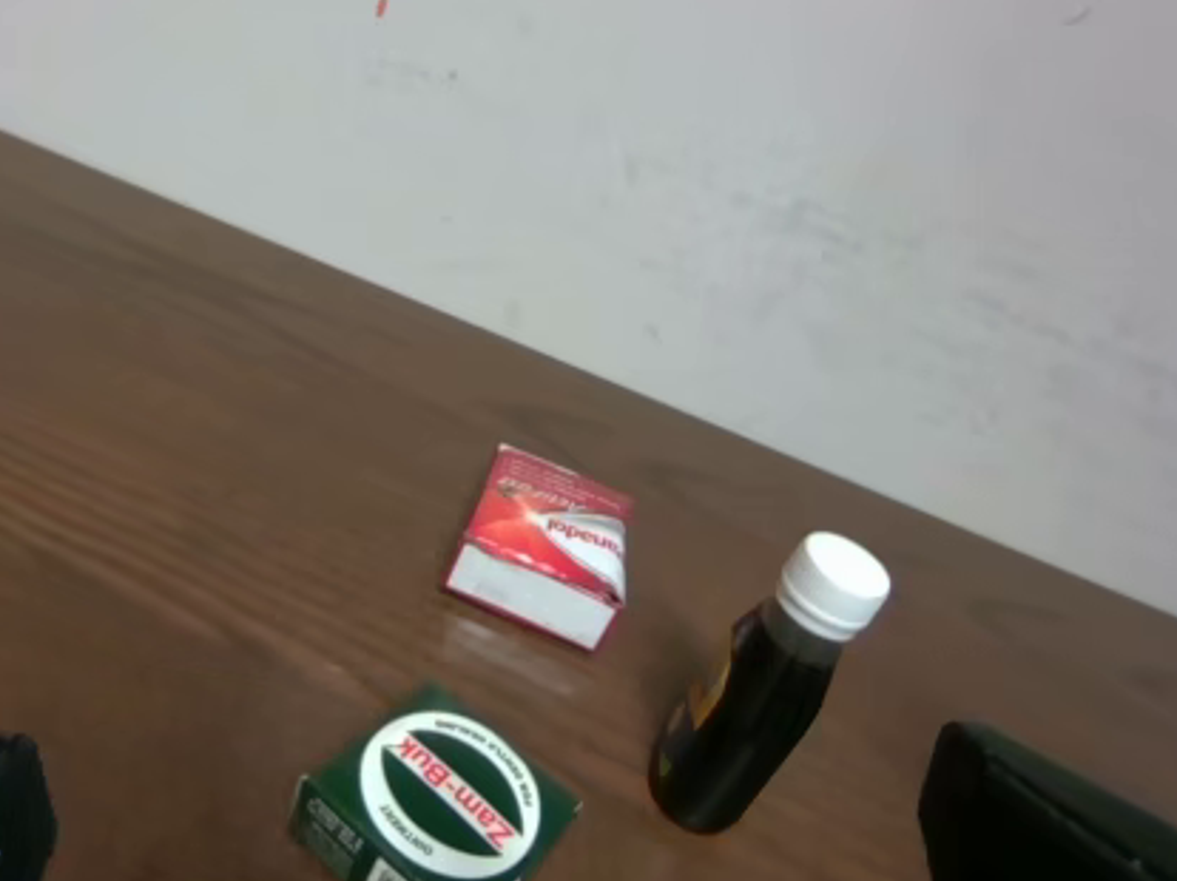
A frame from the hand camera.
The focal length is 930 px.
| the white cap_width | 2.9 cm |
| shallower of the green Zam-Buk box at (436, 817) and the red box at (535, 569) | the green Zam-Buk box |
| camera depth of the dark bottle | 29.7 cm |
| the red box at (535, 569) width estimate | 6.5 cm |
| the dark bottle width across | 3.3 cm |
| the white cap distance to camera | 27.7 cm |
